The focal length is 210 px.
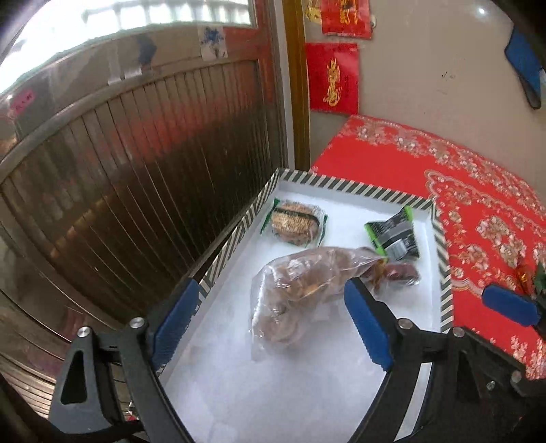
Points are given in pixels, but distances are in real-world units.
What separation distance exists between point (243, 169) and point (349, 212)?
35.3 cm

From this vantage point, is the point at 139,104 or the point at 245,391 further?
the point at 139,104

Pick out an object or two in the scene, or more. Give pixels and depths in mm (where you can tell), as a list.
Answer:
- striped box (444, 266): 155 mm
- tray (341, 186): 255 mm
- clear bag (293, 290)
- biscuit pack (295, 222): 225 mm

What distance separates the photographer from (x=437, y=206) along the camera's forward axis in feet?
0.83

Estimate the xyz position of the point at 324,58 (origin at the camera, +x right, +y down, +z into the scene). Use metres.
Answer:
(0.175, -0.540, 0.504)

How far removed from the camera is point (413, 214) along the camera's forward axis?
0.23m

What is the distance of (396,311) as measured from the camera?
0.16m

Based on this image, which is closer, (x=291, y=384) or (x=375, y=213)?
(x=291, y=384)

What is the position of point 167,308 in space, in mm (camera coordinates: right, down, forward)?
(-45, 36, 78)

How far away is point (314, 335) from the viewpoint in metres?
0.16

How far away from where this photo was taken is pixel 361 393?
0.377 feet

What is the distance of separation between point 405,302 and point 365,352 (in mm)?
66

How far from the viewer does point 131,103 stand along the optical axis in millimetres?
220

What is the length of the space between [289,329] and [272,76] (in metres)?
0.63

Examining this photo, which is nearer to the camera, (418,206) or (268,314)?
(268,314)

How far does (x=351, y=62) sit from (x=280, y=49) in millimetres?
223

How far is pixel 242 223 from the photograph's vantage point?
21.6 centimetres

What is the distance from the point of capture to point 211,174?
0.44 meters
